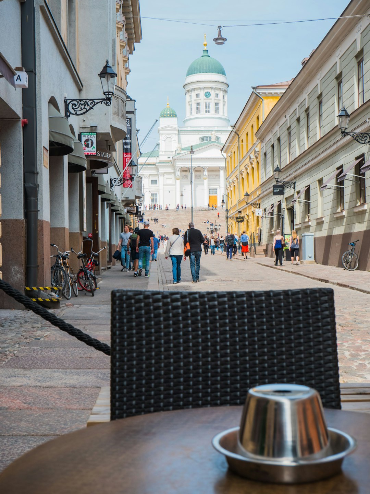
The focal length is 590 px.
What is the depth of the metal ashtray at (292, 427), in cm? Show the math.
Opposite edges: (211, 443), (356, 443)
True size ~ 27.1 cm
Size in the image = 356 - 211 = 145 px
Distance from the camera = focal length * true size / size in the image = 590 * 27.1 / 145 = 110.3 cm
